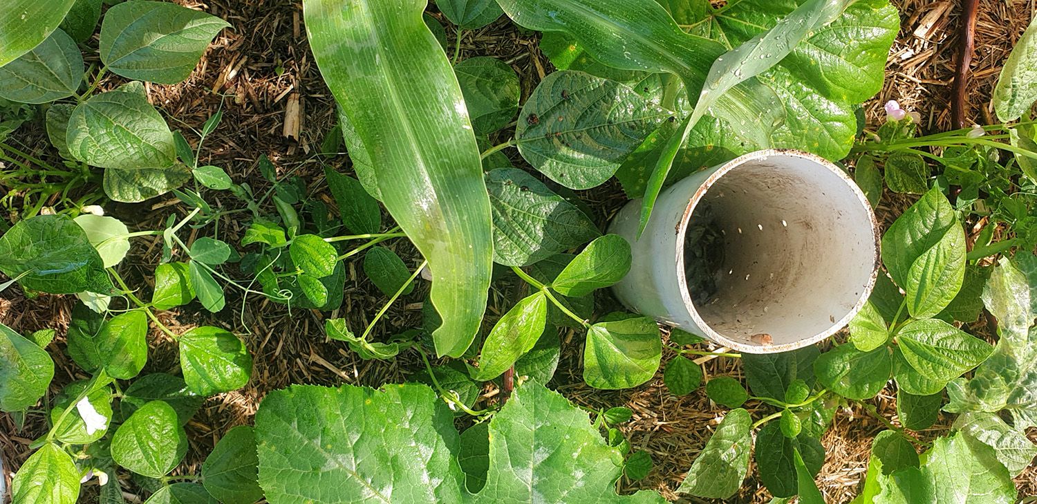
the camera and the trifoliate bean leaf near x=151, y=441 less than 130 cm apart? Yes.
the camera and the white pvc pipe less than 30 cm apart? No.
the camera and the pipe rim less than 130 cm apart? Yes.
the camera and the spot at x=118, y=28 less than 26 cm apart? No.
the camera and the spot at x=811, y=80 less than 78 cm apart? Yes.
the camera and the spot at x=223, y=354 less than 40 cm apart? No.
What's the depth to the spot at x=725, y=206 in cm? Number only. 61.8
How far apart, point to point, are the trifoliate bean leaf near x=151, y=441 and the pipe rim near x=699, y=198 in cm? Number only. 35.4
